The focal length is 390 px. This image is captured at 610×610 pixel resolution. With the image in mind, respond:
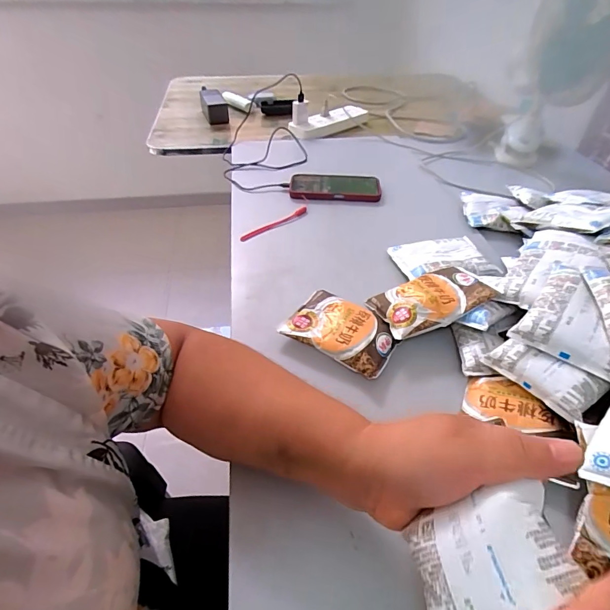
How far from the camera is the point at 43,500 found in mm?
224

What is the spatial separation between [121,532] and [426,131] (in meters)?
1.091

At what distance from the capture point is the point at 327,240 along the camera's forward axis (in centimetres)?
63.0

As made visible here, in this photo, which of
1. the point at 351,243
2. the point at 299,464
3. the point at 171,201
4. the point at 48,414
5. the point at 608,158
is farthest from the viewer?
the point at 171,201

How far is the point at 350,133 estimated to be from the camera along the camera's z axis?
1000 mm

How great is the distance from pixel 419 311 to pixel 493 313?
7.8cm

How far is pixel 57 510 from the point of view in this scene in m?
0.228

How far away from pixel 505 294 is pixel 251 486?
12.96 inches

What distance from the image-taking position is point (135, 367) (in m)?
0.303

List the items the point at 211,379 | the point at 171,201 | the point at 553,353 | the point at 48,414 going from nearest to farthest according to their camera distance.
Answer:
the point at 48,414 → the point at 211,379 → the point at 553,353 → the point at 171,201

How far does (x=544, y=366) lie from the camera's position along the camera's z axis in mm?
356

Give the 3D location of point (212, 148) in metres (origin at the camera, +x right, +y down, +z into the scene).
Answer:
(-0.228, -0.386, 0.958)

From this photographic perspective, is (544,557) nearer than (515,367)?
Yes

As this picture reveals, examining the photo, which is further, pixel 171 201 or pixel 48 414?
pixel 171 201

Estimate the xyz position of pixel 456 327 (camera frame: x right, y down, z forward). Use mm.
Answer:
(176, 26, 450)

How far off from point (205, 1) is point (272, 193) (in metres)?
1.711

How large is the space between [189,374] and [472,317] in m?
0.300

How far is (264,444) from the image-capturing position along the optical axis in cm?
29.1

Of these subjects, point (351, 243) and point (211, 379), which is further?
point (351, 243)

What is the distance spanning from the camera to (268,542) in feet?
1.008

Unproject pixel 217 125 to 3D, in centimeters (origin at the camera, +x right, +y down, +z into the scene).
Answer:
(-23.9, -49.1, 106.1)

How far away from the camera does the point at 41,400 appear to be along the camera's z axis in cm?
23.4

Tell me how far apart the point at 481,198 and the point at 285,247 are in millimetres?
353
